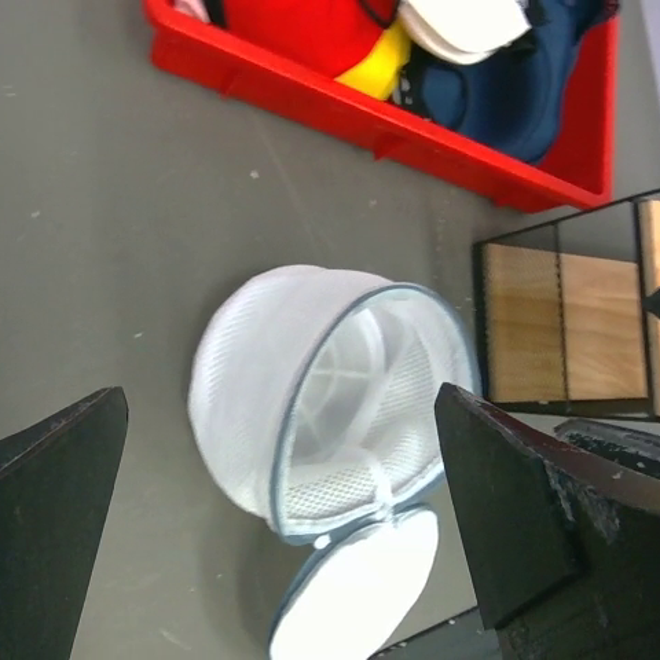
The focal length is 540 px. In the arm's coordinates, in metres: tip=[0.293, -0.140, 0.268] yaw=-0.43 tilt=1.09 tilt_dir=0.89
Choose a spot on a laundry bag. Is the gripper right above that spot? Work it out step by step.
Laundry bag: at (337, 420)
Where the gripper would land: (129, 411)
Gap right in the image ≈ 0.164 m
Gap up in the image ≈ -0.007 m
Image right, in the arm's axes = (cos(yaw), sin(yaw)) = (cos(-0.43), sin(-0.43)) = (0.909, -0.417)
Image up, in the arm's axes = (-sin(yaw), cos(yaw)) = (0.417, 0.909)
Move = gap right * image right + gap up * image up = 0.164 * (0.909, -0.417) + (-0.007) * (0.417, 0.909) = (0.146, -0.075) m
New position = tip + move = (0.293, -0.140) + (0.146, -0.075) = (0.439, -0.215) m
Distance to move = sqrt(0.146^2 + (-0.075)^2) = 0.164 m
Lined up (within 0.02 m)? 0.164 >= 0.02, so no
